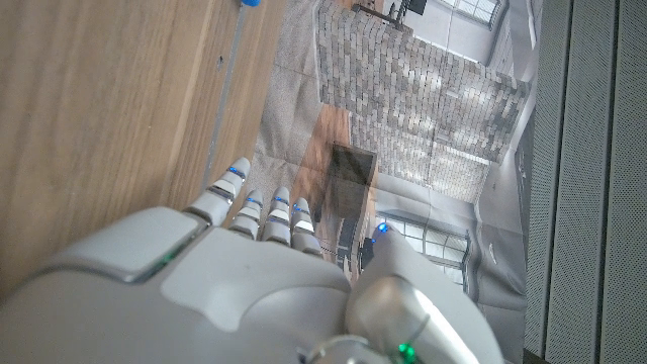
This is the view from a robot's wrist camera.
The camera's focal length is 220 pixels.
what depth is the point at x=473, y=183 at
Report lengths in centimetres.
The z-distance from the camera to the point at x=473, y=183 is 66 cm.

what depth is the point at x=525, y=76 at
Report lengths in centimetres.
The z-distance from the camera to the point at x=525, y=76 is 73 cm.

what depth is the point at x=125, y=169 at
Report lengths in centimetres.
The z-distance from the camera to the point at x=125, y=169 is 14 cm.

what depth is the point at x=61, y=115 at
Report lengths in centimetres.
The z-distance from the camera to the point at x=61, y=115 is 10 cm.

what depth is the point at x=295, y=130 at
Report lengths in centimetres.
The z-distance from the camera to the point at x=295, y=130 is 58 cm.

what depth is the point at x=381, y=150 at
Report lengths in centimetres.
The z-distance from the camera to the point at x=381, y=150 is 61 cm.

